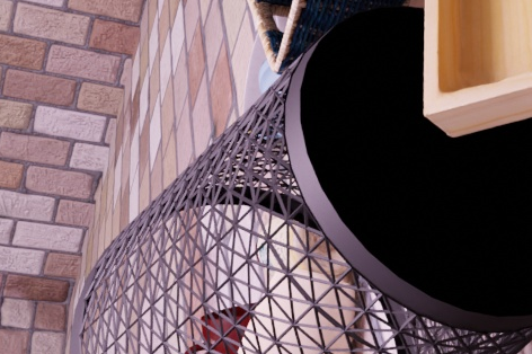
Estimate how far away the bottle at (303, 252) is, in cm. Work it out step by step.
Edges: (258, 242), (350, 268)
Real span ≈ 8.0 cm
Span in the image = √((350 − 258)² + (268 − 242)²) = 96 px
Focal length ≈ 1030 px
Depth = focal length × real span ÷ span in the image = 1030 × 8.0 ÷ 96 = 85.8 cm
